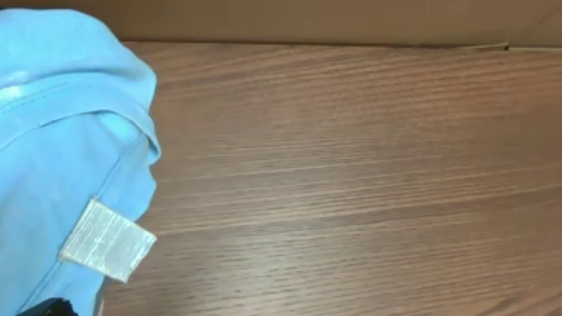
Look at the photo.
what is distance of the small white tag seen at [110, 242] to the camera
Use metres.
Close to 0.239 metres.
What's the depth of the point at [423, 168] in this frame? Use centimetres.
The camera is 46.7 centimetres from the point at [423, 168].
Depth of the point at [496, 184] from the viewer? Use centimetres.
48.1 centimetres, roughly.
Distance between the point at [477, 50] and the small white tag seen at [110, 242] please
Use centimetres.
Roughly 43.6 centimetres.
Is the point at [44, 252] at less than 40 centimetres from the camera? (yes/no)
yes
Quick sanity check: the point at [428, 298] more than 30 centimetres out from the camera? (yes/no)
yes
